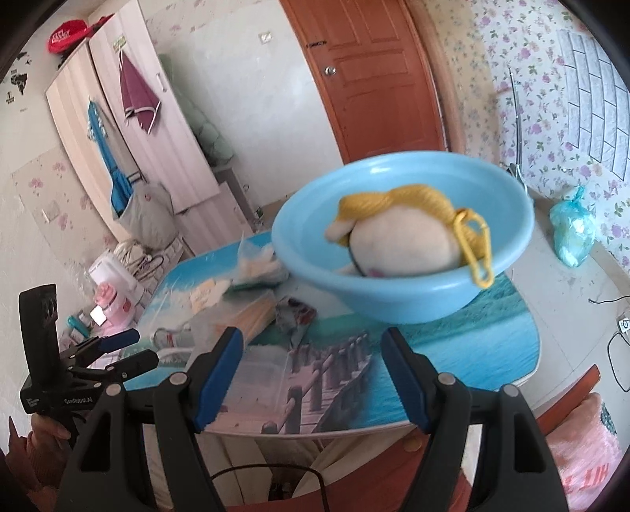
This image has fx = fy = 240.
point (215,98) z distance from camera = 1.206 m.
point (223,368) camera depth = 0.084 m.
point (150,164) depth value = 0.856 m.
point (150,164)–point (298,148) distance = 1.020 m.
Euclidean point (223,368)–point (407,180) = 0.307 m.
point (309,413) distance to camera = 0.176 m.
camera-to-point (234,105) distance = 1.273 m.
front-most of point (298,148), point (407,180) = Point (407,180).
